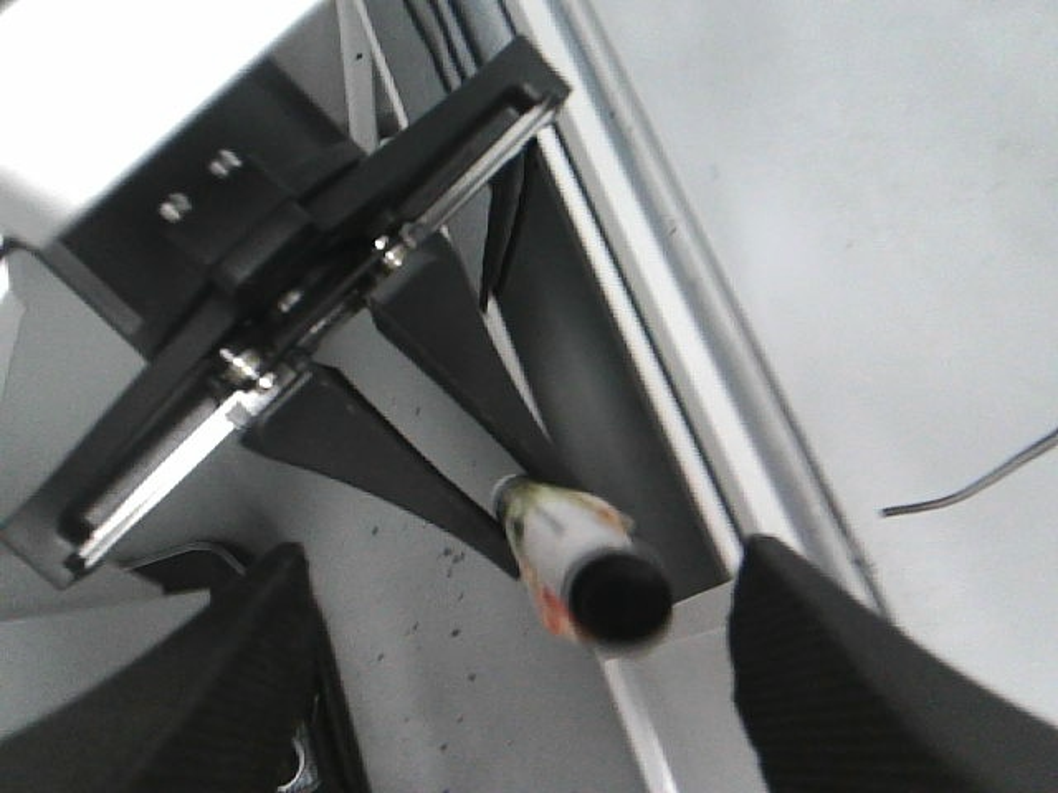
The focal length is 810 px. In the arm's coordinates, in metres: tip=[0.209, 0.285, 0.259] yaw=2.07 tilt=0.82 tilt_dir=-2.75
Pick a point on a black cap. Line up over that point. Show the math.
Black cap: at (619, 595)
Spot straight below the gripper: (448, 760)
Error right in the picture ~ 0.014 m
Error up in the picture ~ 0.003 m
Picture right, in the arm's axes = (cos(yaw), sin(yaw)) = (cos(2.07), sin(2.07)) = (-0.479, 0.878)
Picture up, in the arm's axes = (-sin(yaw), cos(yaw)) = (-0.878, -0.479)
Move = error right * picture right + error up * picture up = 0.014 * (-0.479, 0.878) + 0.003 * (-0.878, -0.479) = (-0.009, 0.011) m
New position = tip + move = (0.209, 0.285) + (-0.009, 0.011) = (0.200, 0.296) m
Distance to move = sqrt((-0.009)**2 + 0.011**2) = 0.014 m
Already lined up (within 0.02 m)? 0.014 < 0.02, so yes
